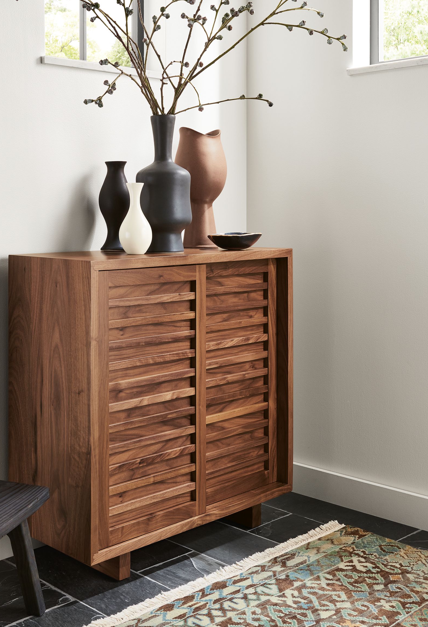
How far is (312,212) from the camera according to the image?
2.85 meters

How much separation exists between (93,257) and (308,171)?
1.16 meters

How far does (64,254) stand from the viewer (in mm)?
2296

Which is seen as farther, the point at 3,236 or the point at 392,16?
the point at 392,16

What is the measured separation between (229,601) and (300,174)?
5.45 ft

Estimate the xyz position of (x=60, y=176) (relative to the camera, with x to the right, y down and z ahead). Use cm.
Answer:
(-53, -47, 239)

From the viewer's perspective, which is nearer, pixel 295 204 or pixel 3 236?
pixel 3 236

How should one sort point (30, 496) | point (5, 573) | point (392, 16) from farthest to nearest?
point (392, 16) > point (5, 573) > point (30, 496)

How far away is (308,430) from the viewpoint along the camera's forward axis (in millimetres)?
2959

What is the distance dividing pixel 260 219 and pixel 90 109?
925mm

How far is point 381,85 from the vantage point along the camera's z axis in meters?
2.56

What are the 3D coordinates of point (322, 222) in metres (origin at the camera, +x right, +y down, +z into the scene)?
(0.44, -0.37, 2.81)

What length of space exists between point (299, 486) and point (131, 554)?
87 cm

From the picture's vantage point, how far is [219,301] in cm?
234

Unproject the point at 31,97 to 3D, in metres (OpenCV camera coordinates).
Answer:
(-0.60, -0.71, 2.28)

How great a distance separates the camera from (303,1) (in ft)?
9.31

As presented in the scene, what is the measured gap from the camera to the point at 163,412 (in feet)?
7.17

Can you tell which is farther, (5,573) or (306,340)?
(306,340)

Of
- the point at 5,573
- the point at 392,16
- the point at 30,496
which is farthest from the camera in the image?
the point at 392,16

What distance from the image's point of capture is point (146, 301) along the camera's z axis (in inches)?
82.3

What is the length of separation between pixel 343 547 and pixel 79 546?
898mm

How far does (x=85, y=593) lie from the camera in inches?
83.0

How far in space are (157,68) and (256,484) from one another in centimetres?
161
